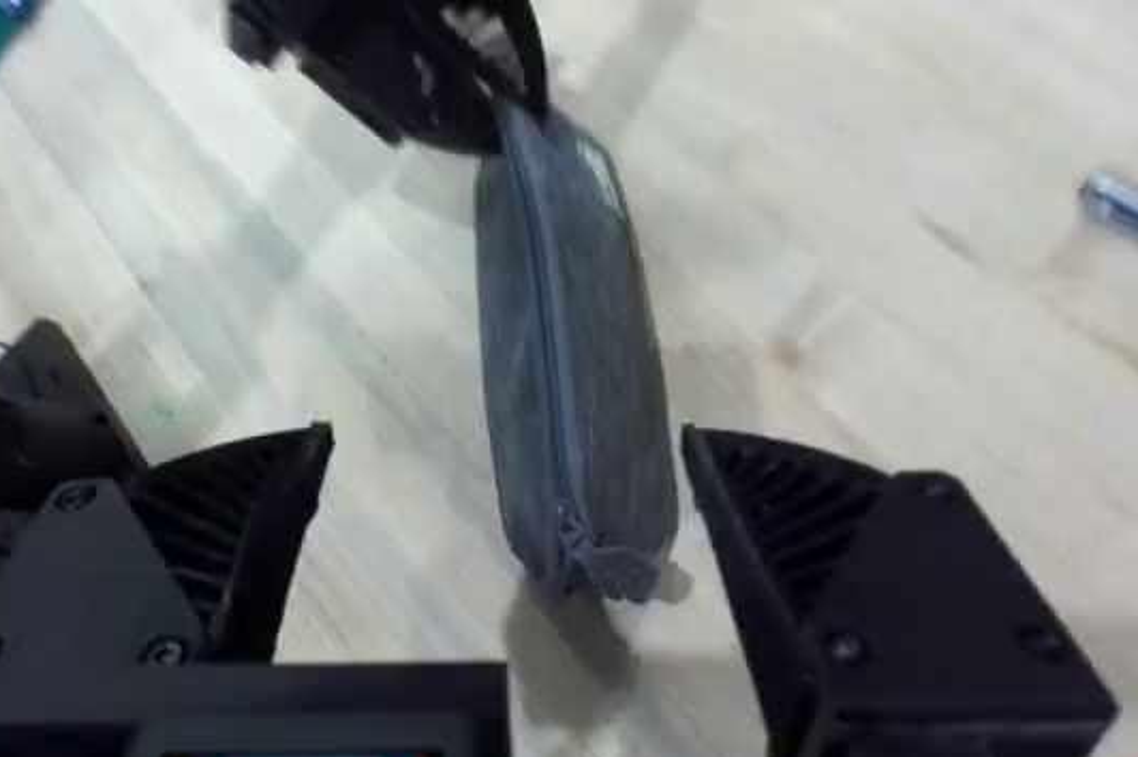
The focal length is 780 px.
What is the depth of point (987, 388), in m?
0.332
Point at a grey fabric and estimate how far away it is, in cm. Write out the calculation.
Location: (567, 332)
Edges: (546, 124), (596, 592)
Size in the image = √((596 - 546)² + (592 - 124)²) = 471 px
Actual size ≈ 19.9 cm
Distance from the camera = focal length × actual size / size in the image = 780 × 19.9 / 471 = 33.0 cm
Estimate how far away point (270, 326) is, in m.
0.460
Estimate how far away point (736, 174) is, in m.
0.388
